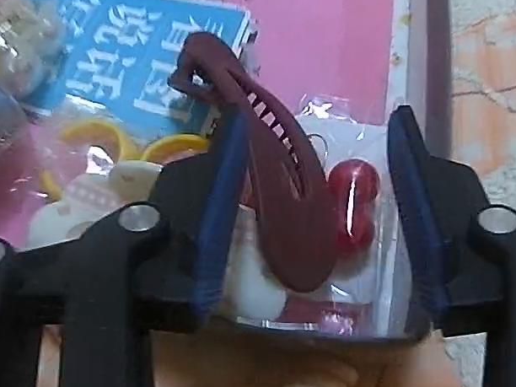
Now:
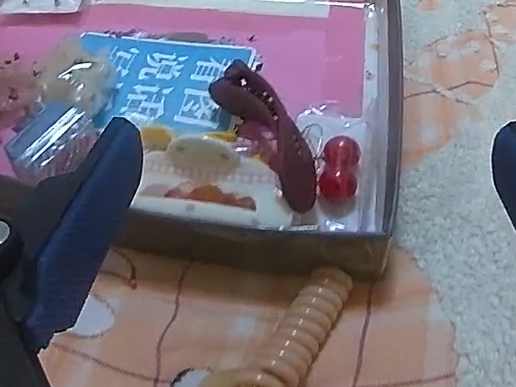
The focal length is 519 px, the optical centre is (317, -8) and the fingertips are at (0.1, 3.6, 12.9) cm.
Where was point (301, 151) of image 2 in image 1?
[294, 181]
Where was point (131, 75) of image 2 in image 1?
[86, 35]
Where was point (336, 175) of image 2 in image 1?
[345, 221]
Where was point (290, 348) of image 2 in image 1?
out of view
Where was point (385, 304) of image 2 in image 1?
out of view
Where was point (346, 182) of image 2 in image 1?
[359, 231]
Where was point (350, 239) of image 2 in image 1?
[355, 342]
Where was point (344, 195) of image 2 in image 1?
[355, 247]
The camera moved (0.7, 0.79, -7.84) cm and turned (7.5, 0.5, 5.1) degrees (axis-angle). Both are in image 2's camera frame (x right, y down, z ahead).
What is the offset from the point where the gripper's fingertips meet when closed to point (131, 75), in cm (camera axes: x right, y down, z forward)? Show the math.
Same point in image 1: (86, 35)
Lens distortion: noticeable, but triangulation still works here
With the camera's turn undone = (86, 35) rotated by (-7.5, -0.5, -5.1) degrees = (83, 126)
Disparity in y = 126 − 75 = 51 px
Pixels from centre = 126 − (-8) = 134 px
Depth = (focal length × move down − pixels from centre × move ahead) / disparity = (519 × 0.79 − 134 × (-7.84)) / 51 = (410.01 − (-1050.56)) / 51 = 1460.57 / 51 = 28.6 cm
Right of the camera ≈ -10.8 cm
Down from the camera ≈ 4.8 cm
From the fingertips = (right, down, depth) − fingertips = (-10.8, 4.8, 28.6) − (0.1, 3.6, 12.9) = (-10.9, 1.2, 15.7) cm
Is that point where the fingertips would close? no
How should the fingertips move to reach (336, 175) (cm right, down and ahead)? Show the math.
Same point in image 1: (345, 221)
Lens distortion: noticeable, but triangulation still works here
With the camera's turn undone = (345, 221) rotated by (-7.5, -0.5, -5.1) degrees = (367, 304)
Disparity in y = 304 − 175 = 129 px
Pixels from centre = 304 − (-8) = 312 px
Depth = (focal length × move down − pixels from centre × move ahead) / disparity = (519 × 0.79 − 312 × (-7.84)) / 129 = (410.01 − (-2446.08)) / 129 = 2856.09 / 129 = 22.1 cm
Right of the camera ≈ 0.9 cm
Down from the camera ≈ 8.2 cm
From the fingertips = (right, down, depth) − fingertips = (0.9, 8.2, 22.1) − (0.1, 3.6, 12.9) = (0.8, 4.6, 9.2) cm
Is that point where the fingertips would close? no
